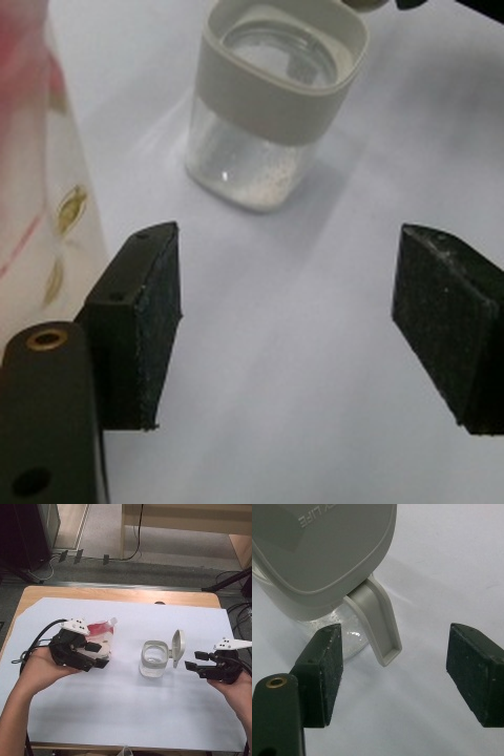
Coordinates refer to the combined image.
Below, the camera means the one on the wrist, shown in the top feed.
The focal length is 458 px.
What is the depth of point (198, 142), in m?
0.259
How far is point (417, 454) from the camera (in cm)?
24.0
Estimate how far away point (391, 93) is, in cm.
36.2
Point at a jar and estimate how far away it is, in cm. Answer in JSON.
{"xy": [273, 100], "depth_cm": 20.6}
